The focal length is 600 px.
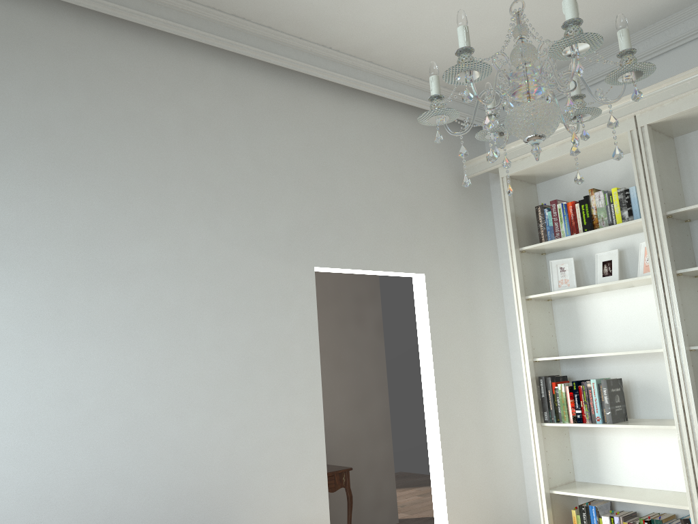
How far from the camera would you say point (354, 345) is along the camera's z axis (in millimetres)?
5641

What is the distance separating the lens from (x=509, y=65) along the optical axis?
1756 millimetres

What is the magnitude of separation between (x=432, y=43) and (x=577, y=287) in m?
1.75

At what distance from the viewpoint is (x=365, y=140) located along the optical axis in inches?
156

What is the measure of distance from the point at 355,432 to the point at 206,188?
310 centimetres

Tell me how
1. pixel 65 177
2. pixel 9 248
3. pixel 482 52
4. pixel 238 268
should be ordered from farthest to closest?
pixel 482 52 > pixel 238 268 > pixel 65 177 > pixel 9 248

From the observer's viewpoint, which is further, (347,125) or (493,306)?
(493,306)

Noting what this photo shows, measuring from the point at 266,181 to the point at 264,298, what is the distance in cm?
67

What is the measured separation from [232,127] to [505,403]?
8.79 feet

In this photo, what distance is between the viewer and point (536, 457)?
3.82 metres

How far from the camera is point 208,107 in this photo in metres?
3.28

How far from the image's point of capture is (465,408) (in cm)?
406

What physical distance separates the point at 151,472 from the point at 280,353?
875mm

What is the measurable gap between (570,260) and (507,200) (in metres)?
0.57

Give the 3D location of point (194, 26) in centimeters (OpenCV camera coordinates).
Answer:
(-81, -124, 319)

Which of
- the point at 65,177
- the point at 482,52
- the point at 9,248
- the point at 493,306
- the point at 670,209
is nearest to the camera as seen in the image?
the point at 9,248

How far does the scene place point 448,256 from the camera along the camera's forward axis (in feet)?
13.9

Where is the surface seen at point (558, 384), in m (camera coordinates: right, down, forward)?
(1.32, 0.77, 3.81)

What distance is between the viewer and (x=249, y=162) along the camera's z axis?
3.38 m

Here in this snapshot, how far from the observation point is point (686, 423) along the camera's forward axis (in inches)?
124

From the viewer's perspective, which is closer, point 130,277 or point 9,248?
point 9,248

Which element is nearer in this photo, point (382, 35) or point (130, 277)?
point (130, 277)

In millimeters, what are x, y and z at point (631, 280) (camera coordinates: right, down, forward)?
(1612, 103, 3449)
